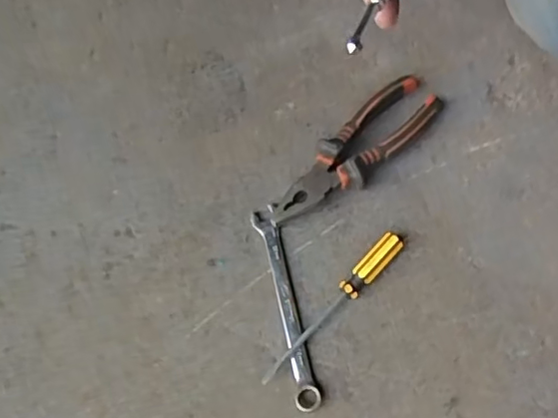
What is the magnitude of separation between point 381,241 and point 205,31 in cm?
29.1

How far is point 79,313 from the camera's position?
54.4 cm

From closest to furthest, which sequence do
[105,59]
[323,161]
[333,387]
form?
[333,387], [323,161], [105,59]

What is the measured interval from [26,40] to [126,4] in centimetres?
11.2

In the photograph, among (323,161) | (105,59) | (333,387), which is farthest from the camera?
(105,59)

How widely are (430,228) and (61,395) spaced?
0.35 meters

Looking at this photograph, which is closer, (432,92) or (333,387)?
(333,387)

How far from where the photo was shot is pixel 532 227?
1.730 ft

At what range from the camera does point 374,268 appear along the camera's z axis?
0.51 metres

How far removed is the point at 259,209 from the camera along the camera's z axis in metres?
0.56

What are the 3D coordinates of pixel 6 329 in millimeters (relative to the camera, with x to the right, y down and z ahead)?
(-235, 106, 543)

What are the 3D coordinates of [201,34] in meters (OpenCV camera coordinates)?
(-0.078, -0.179, 0.632)

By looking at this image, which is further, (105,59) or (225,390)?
(105,59)

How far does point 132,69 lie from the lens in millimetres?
628

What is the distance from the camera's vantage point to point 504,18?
1.916ft

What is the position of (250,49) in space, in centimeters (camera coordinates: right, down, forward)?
(-2.8, -16.2, 62.4)

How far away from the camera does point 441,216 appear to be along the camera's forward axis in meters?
0.54

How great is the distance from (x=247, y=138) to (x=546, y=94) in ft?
0.96

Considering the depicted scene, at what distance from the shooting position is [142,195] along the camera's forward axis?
1.887ft

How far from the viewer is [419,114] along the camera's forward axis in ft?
1.82

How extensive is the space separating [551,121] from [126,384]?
17.84 inches

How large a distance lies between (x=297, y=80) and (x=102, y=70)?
19.9cm
